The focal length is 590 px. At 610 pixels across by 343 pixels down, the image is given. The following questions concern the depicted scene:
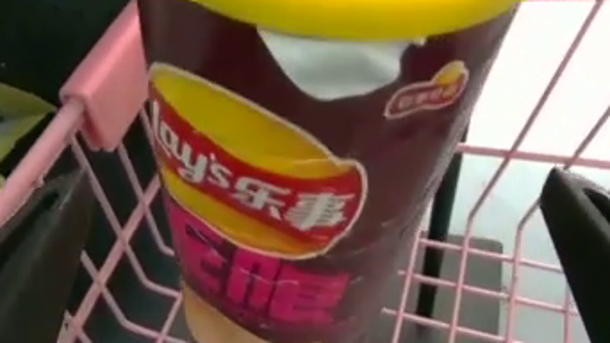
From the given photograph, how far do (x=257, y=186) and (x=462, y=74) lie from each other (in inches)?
1.65

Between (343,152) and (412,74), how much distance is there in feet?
0.063

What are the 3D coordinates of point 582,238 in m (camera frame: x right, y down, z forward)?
(0.050, 0.012, 0.109)

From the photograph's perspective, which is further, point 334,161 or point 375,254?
point 375,254

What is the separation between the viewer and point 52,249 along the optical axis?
0.097 metres

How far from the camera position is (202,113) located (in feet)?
0.339

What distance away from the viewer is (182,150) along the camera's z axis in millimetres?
117

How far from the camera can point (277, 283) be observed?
136 millimetres

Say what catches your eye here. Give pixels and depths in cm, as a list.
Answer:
- can [298, 299]: 14.2 cm

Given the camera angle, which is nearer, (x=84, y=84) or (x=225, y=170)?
(x=225, y=170)

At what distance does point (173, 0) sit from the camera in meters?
0.089

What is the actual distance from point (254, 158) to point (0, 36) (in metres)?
0.473

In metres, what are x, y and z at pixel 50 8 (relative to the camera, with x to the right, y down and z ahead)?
(-0.196, -0.125, 0.447)

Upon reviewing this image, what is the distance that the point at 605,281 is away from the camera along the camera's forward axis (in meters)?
0.100

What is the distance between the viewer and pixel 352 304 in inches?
5.99

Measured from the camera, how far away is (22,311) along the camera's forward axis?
85 millimetres

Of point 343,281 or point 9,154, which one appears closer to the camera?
point 343,281

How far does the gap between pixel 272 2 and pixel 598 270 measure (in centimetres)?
7.1
